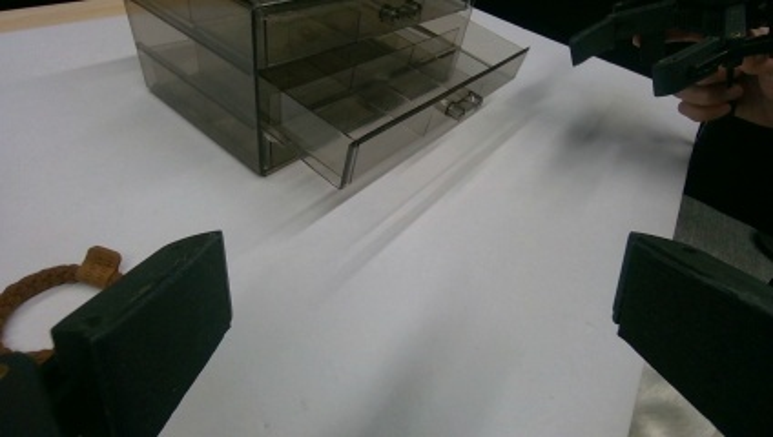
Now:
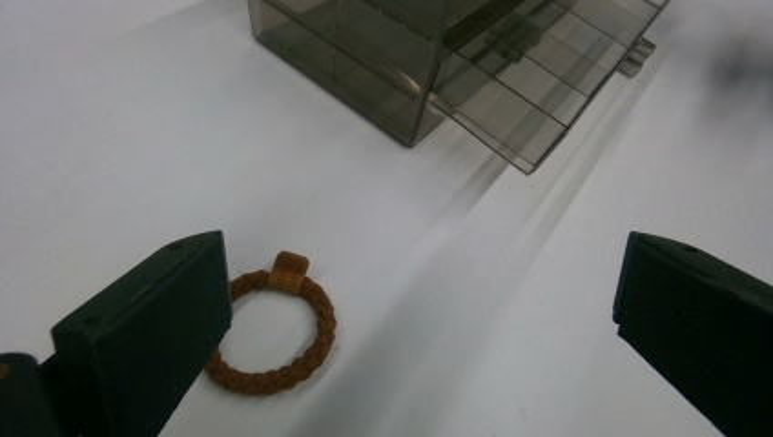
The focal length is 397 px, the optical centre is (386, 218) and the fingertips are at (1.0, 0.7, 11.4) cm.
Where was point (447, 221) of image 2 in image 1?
[281, 235]
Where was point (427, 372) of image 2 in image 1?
[218, 362]
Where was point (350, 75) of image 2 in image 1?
[223, 121]
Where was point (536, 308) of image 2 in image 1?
[347, 313]
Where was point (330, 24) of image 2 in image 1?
[211, 83]
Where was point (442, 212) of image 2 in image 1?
[279, 228]
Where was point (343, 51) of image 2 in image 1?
[217, 102]
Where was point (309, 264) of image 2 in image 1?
[121, 259]
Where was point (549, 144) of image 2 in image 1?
[345, 156]
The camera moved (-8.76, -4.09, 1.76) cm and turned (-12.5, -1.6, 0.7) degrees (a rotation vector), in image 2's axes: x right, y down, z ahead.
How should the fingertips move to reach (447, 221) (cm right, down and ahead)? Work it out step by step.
In image 1: (281, 235)
Lens distortion: small
Without the rotation = (281, 235) rotated by (12.5, 1.6, -0.7) degrees = (291, 149)
Disparity in x = 291 - 447 = -156 px
Pixels from centre = 291 - 386 = -95 px
Depth = (focal length * move right - pixels from centre * move ahead) / disparity = (397 * (-8.76) - (-95) * 1.76) / (-156) = (-3477.72 - (-167.2)) / (-156) = -3310.52 / (-156) = 21.2 cm
Right of the camera = (x - centre x) * depth / focal length = (447 - 386) * 21.2 / 397 = 3.3 cm
Down from the camera = (y - centre y) * depth / focal length = (221 - 218) * 21.2 / 397 = 0.2 cm
Offset = (right, down, depth) - fingertips = (3.3, 0.2, 21.2) - (1.0, 0.7, 11.4) = (2.3, -0.5, 9.8) cm
Would the fingertips close on that exact spot? no
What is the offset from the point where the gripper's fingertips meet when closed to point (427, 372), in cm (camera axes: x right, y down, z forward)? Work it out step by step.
In image 1: (218, 362)
Lens distortion: small
Without the rotation = (218, 362) rotated by (12.5, 1.6, -0.7) degrees = (240, 271)
Disparity in x = 240 - 427 = -187 px
Pixels from centre = 240 - 386 = -146 px
Depth = (focal length * move right - pixels from centre * move ahead) / disparity = (397 * (-8.76) - (-146) * 1.76) / (-187) = (-3477.72 - (-256.96)) / (-187) = -3220.76 / (-187) = 17.2 cm
Right of the camera = (x - centre x) * depth / focal length = (427 - 386) * 17.2 / 397 = 1.8 cm
Down from the camera = (y - centre y) * depth / focal length = (372 - 218) * 17.2 / 397 = 6.7 cm
Offset = (right, down, depth) - fingertips = (1.8, 6.7, 17.2) - (1.0, 0.7, 11.4) = (0.8, 6.0, 5.8) cm
Would the fingertips close on that exact spot? no
